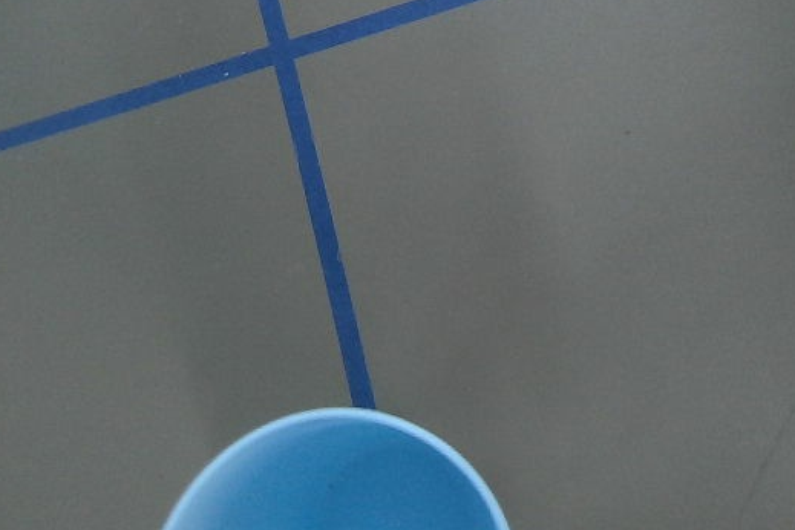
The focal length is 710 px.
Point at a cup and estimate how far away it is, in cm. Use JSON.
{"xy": [323, 486], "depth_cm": 21.2}
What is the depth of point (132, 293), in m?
0.334
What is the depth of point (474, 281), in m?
0.315
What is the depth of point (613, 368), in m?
0.303
